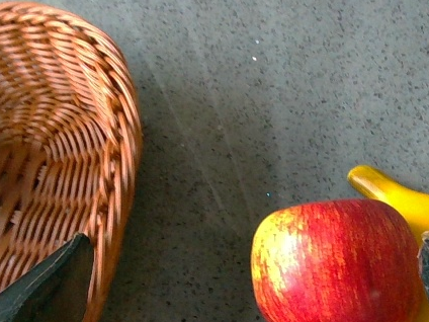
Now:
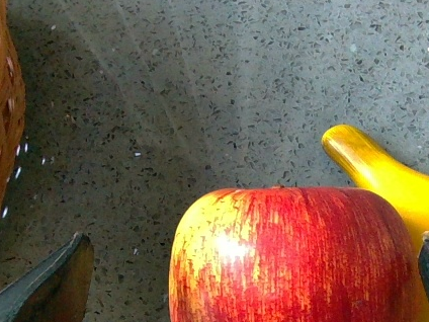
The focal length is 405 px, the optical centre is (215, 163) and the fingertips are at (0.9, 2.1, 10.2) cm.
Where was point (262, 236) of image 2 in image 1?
[311, 226]
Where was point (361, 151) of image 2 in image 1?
[376, 182]
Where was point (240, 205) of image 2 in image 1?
[295, 212]
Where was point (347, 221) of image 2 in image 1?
[362, 214]
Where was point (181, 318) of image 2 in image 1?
[265, 288]
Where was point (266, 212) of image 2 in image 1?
[312, 213]
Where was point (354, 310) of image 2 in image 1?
[372, 265]
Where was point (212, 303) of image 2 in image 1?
[285, 271]
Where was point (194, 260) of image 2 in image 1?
[270, 249]
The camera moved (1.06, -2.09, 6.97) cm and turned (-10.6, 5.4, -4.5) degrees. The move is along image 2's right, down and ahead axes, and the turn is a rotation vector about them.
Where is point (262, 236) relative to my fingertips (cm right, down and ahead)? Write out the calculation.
Match in image 1: (311, 226)
Lens distortion: small
With the camera's turn undone = (311, 226) rotated by (10.6, -5.4, 4.5) degrees = (268, 156)
Disparity in y = 156 − 236 = -80 px
Pixels from centre = 156 − 163 = -7 px
Depth = (focal length × move down − pixels from centre × move ahead) / disparity = (405 × (-2.09) − (-7) × 6.97) / (-80) = (-846.45 − (-48.79)) / (-80) = -797.66 / (-80) = 10.0 cm
Right of the camera = (x − centre x) × depth / focal length = (262 − 215) × 10.0 / 405 = 1.2 cm
Down from the camera = (y − centre y) × depth / focal length = (236 − 163) × 10.0 / 405 = 1.8 cm
Offset = (right, down, depth) − fingertips = (1.2, 1.8, 10.0) − (0.9, 2.1, 10.2) = (0.3, -0.3, -0.2) cm
Would the fingertips close on that exact spot? yes
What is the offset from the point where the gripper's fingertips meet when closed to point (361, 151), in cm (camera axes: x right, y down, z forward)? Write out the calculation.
Match in image 1: (376, 182)
Lens distortion: small
With the camera's turn undone = (376, 182) rotated by (10.6, -5.4, 4.5) degrees = (335, 118)
Disparity in y = 118 − 151 = -33 px
Pixels from centre = 118 − 163 = -45 px
Depth = (focal length × move down − pixels from centre × move ahead) / disparity = (405 × (-2.09) − (-45) × 6.97) / (-33) = (-846.45 − (-313.65)) / (-33) = -532.8 / (-33) = 16.1 cm
Right of the camera = (x − centre x) × depth / focal length = (361 − 215) × 16.1 / 405 = 5.8 cm
Down from the camera = (y − centre y) × depth / focal length = (151 − 163) × 16.1 / 405 = -0.5 cm
Offset = (right, down, depth) − fingertips = (5.8, -0.5, 16.1) − (0.9, 2.1, 10.2) = (4.9, -2.6, 5.9) cm
Would the fingertips close on that exact spot? no
